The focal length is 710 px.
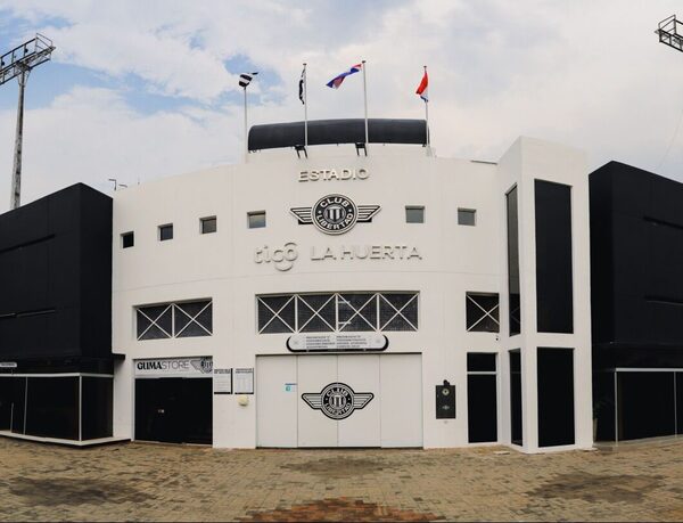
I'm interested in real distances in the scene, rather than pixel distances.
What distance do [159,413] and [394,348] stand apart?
7.90 m

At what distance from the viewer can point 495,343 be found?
21.1 metres

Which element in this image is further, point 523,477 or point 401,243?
point 401,243

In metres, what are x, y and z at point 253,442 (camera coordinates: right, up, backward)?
(-2.56, -5.25, -20.70)

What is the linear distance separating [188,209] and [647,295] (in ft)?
46.8

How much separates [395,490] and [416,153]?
12.6 meters

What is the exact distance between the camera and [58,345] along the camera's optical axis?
2341cm

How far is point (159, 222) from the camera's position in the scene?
2320 centimetres

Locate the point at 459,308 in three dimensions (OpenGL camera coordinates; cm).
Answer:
(345, -137, -2091)

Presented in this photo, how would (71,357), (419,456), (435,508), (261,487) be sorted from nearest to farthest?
(435,508)
(261,487)
(419,456)
(71,357)

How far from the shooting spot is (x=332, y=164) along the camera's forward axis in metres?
21.3

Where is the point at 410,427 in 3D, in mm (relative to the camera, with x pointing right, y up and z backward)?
(1963, -4736, -20359)

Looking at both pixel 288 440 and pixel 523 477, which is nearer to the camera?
pixel 523 477

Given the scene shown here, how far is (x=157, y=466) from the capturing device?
17.6m

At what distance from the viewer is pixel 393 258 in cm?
2080

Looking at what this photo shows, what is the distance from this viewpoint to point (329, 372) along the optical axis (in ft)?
67.7

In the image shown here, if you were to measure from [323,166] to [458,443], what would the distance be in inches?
351

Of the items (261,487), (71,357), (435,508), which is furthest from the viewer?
(71,357)

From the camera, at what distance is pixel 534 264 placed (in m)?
19.4

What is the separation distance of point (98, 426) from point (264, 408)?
5.86 meters

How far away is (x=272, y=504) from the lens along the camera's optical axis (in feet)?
42.0

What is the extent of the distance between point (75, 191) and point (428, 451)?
13.9m

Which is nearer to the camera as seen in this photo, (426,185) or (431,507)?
(431,507)
